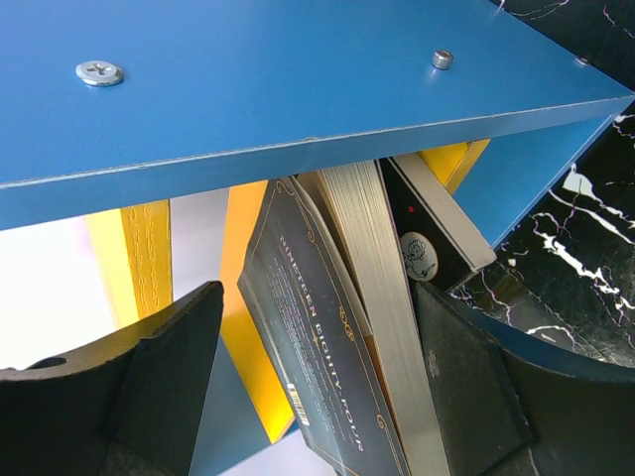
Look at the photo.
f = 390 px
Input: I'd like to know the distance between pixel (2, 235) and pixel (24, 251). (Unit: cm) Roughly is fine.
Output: I get 4 cm.
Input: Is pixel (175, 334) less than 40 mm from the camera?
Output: No
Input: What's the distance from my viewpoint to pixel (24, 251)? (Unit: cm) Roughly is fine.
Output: The depth is 55 cm.
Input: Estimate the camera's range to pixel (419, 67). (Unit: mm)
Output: 160 mm, roughly.
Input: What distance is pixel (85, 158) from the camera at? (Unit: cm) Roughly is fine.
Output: It's roughly 8 cm from the lens.
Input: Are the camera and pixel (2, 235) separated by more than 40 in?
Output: No
